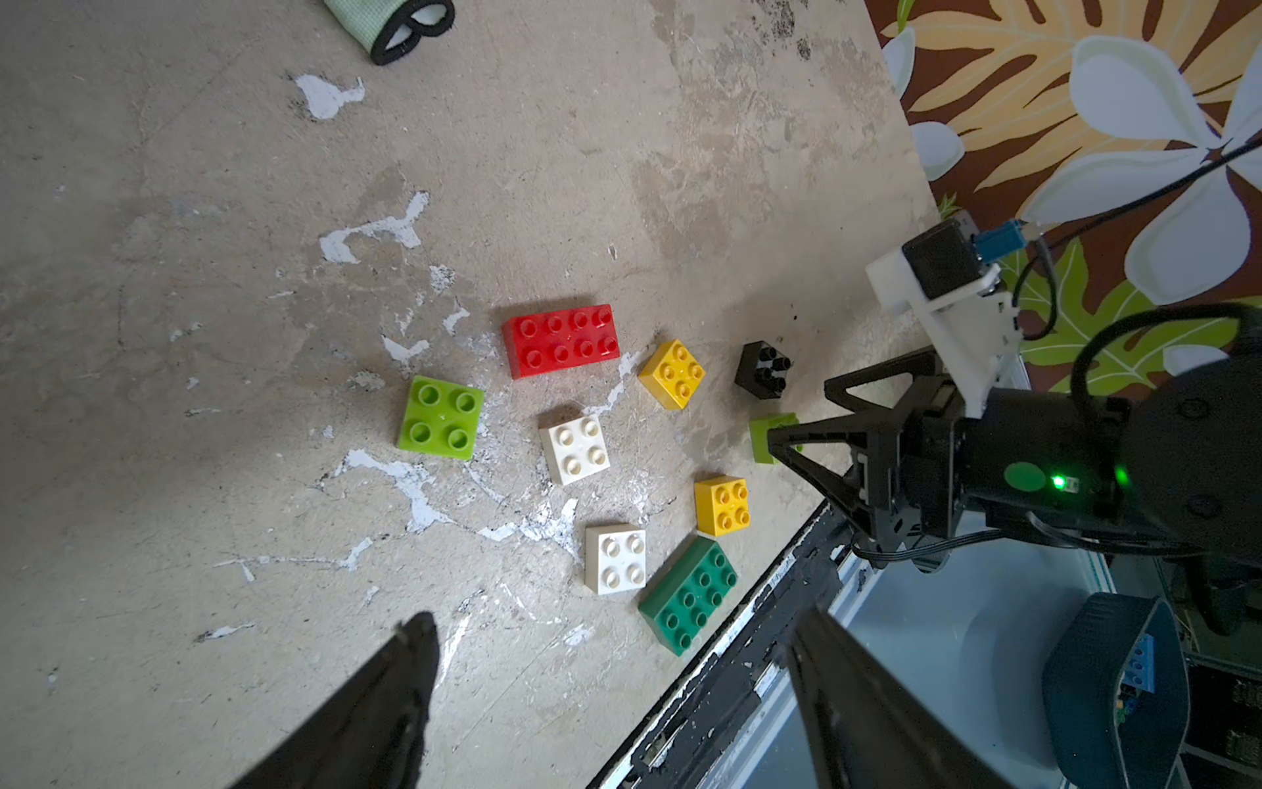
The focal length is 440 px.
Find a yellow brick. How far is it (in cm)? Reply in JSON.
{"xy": [672, 373], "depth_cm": 28.8}
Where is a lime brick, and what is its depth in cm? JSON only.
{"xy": [444, 406], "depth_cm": 20.3}
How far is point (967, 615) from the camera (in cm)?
47.0
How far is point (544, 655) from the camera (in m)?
0.26
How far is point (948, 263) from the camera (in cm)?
21.7
